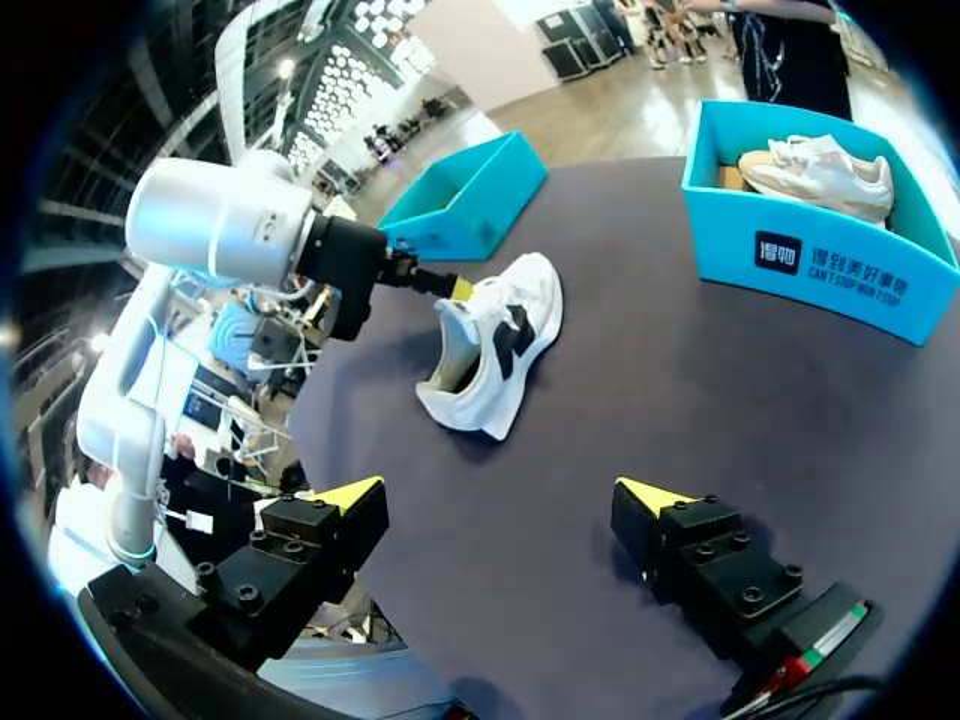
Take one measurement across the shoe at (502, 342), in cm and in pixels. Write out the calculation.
Real span ≈ 13.7 cm
Opposite edges: (442, 328), (542, 352)
Span in pixels = √((542 - 442)² + (352 - 328)²) = 103 px
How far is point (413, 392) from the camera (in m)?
0.56
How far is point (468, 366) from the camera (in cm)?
42.7
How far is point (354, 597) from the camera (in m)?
1.36
